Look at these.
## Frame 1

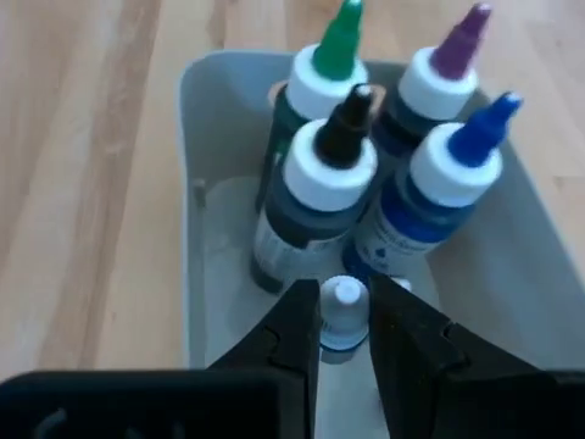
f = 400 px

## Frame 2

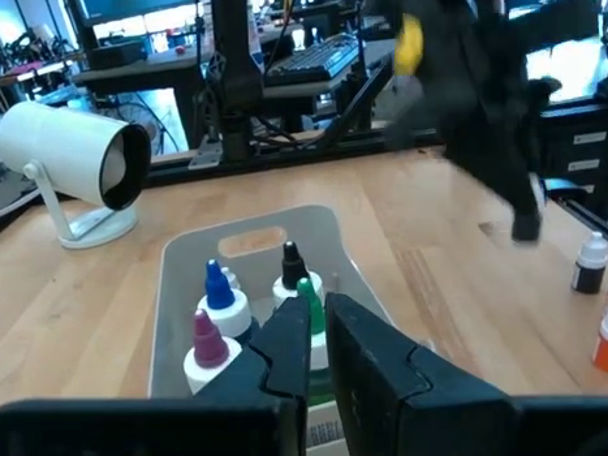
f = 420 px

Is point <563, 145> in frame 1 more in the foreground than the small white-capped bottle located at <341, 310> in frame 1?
No.
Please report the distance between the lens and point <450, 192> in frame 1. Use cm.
12.6 centimetres.
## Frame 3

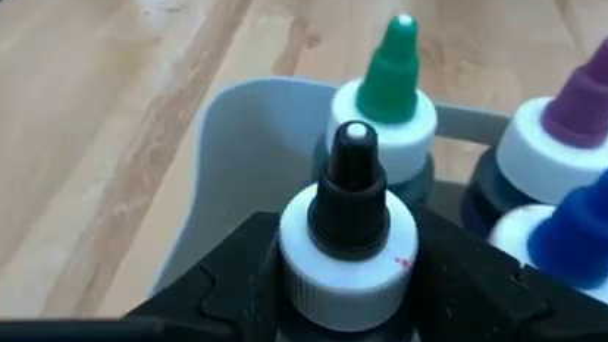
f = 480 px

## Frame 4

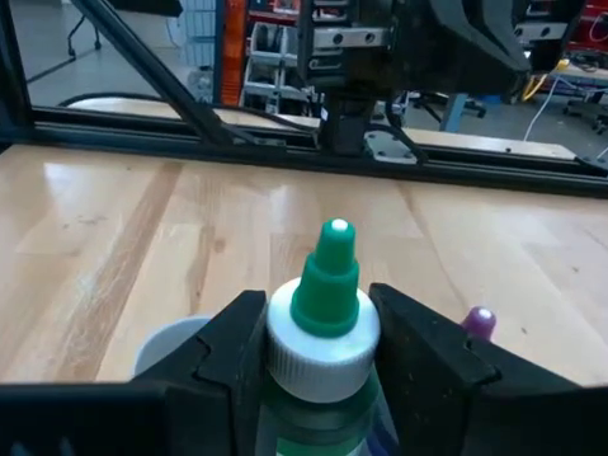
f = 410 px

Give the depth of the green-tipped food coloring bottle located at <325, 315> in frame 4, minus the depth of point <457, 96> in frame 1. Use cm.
-5.5 centimetres.
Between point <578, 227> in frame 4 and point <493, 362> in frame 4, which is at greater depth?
Point <578, 227> in frame 4.
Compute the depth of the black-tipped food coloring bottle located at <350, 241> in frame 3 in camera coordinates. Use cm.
8.5 centimetres.
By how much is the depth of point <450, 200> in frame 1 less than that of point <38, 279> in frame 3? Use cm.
6.5 centimetres.
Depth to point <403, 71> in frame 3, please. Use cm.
10.6 centimetres.
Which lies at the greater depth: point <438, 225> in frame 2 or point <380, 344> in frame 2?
Point <438, 225> in frame 2.
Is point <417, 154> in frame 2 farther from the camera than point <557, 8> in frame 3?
Yes.
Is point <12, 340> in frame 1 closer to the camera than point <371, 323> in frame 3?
No.
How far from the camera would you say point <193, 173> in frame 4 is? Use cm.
42.1 centimetres.
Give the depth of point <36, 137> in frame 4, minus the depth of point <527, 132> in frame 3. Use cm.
30.0 centimetres.
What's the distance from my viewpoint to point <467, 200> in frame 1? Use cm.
12.9 centimetres.
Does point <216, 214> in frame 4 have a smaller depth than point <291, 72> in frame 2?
Yes.
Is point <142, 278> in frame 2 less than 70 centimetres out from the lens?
Yes.
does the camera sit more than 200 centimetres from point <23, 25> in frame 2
Yes.
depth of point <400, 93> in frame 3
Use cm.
11.0 centimetres.
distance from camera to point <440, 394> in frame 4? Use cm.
7.0 centimetres.
